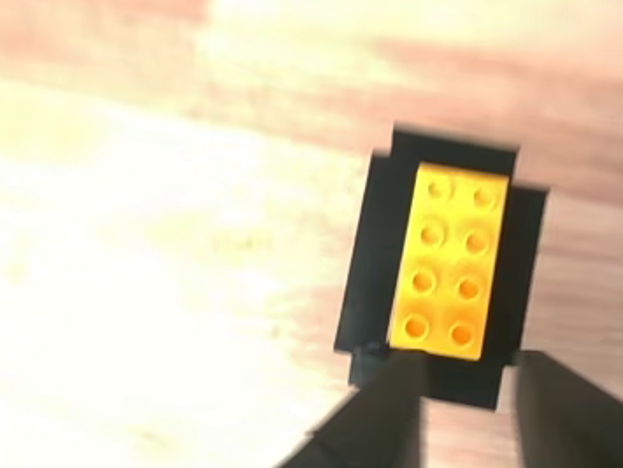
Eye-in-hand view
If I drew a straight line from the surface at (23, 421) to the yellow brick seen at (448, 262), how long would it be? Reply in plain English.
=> They're about 6.9 inches apart.
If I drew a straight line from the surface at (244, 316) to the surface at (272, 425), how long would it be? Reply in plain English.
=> About 1.7 inches, straight-line.
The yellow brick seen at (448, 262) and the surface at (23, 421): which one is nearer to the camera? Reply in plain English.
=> The yellow brick seen at (448, 262), it seems.
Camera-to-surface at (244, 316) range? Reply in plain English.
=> Roughly 10.9 inches.
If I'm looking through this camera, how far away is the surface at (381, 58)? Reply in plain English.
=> About 10.9 inches from the camera.
